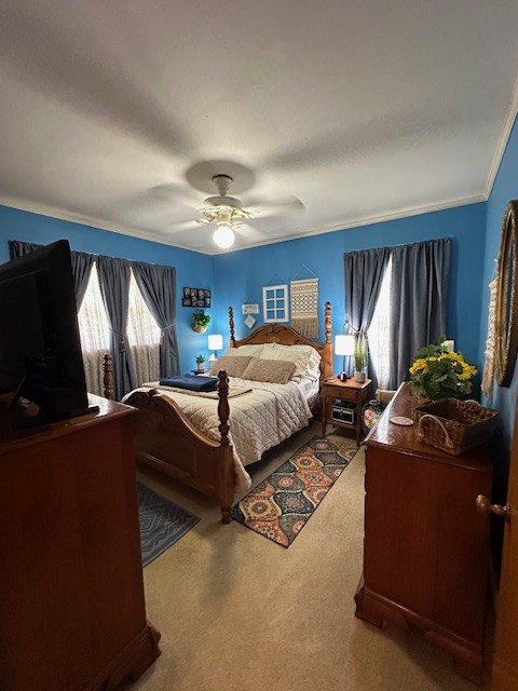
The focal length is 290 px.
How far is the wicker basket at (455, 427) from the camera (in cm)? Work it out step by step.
Edge pixels: (413, 419), (497, 419)
Real size ≈ 35.1 cm
Size in pixels = 497 − 413 = 84 px
Depth = focal length × real size ÷ size in pixels = 290 × 35.1 ÷ 84 = 121.2 cm
